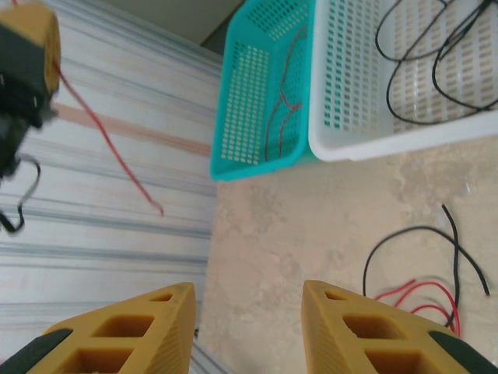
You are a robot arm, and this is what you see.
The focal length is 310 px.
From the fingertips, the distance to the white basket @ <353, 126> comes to 0.33 m.
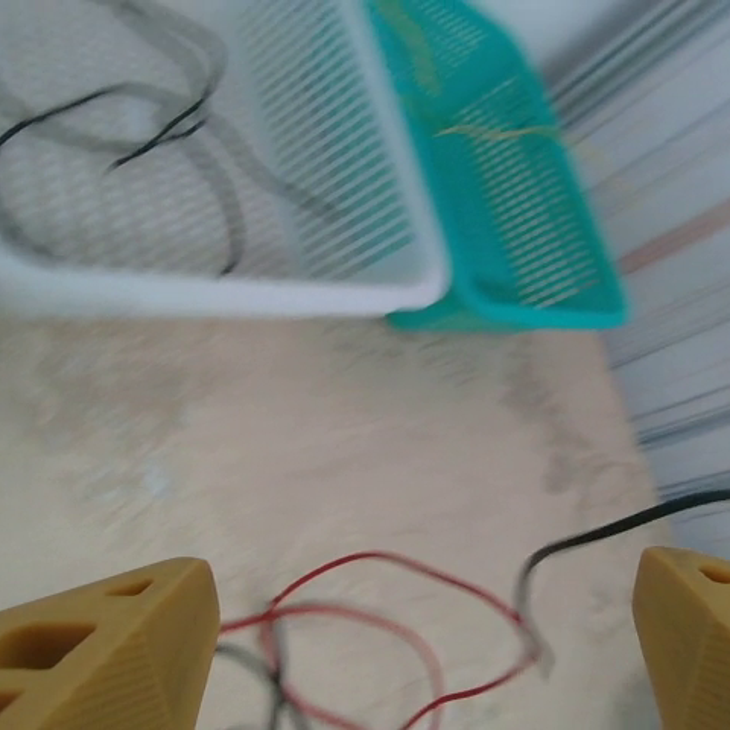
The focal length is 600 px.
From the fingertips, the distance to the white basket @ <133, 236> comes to 0.32 m.
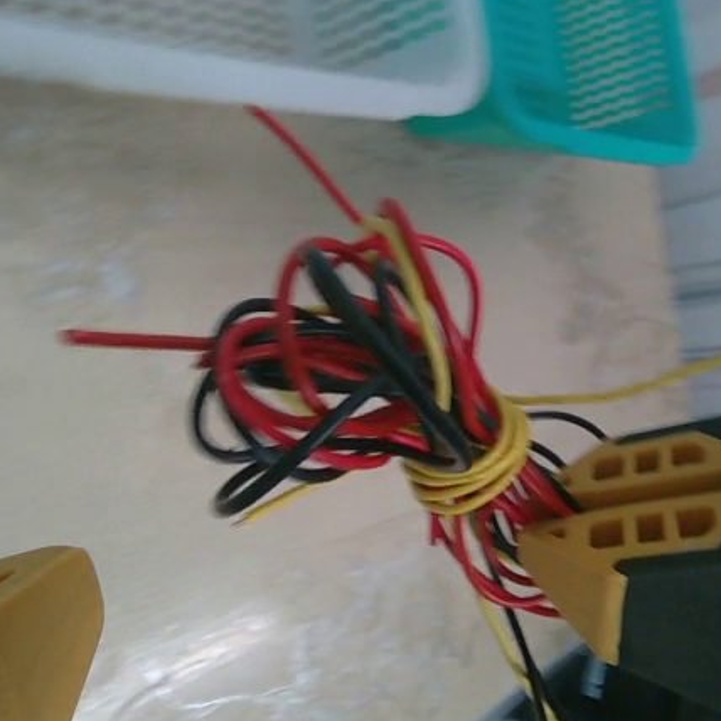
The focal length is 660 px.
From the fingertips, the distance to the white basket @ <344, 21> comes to 0.34 m.
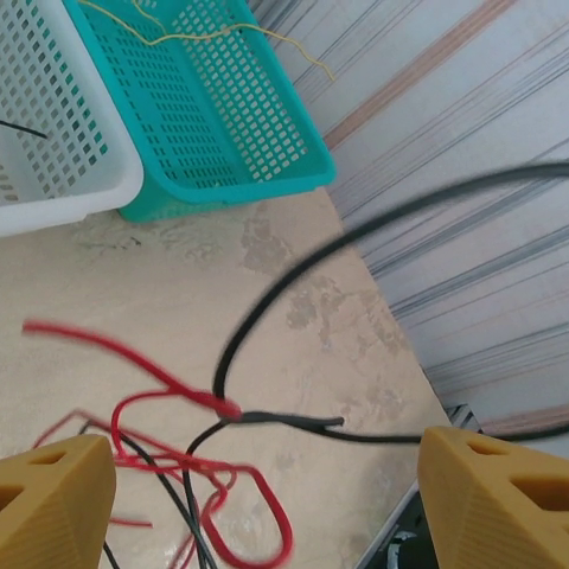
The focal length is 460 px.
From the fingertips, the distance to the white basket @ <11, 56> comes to 0.41 m.
